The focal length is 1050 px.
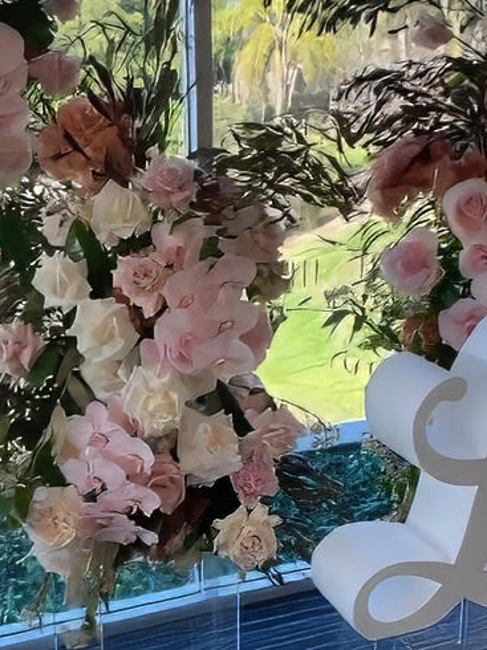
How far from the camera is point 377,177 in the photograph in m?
1.82

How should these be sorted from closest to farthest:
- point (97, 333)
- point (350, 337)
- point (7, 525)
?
point (97, 333), point (7, 525), point (350, 337)

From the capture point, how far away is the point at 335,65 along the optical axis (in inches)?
100

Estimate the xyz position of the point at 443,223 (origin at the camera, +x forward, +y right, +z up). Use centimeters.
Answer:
(193, 37, 18)

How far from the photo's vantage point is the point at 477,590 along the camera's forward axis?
1.66 m

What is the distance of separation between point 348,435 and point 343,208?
48.9 inches

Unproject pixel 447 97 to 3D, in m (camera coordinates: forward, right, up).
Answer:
(1.83, 0.35, 0.39)

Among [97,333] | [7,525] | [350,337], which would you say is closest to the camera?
[97,333]

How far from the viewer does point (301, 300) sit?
2.63 m

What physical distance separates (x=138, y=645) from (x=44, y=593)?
213mm

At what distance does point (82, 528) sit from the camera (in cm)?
157

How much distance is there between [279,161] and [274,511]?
721 mm

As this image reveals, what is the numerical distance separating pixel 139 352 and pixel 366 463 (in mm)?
1360

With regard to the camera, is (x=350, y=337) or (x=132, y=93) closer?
(x=132, y=93)

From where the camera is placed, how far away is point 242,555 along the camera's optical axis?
162 centimetres

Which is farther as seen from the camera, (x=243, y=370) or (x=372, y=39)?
(x=372, y=39)

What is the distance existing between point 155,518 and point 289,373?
1.22 metres

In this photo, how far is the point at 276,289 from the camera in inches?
67.2

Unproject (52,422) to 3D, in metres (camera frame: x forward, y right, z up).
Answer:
(1.55, -0.29, -0.15)

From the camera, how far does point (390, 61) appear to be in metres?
2.22

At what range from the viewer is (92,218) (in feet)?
4.95

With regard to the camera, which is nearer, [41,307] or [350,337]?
[41,307]

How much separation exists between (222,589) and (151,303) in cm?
82
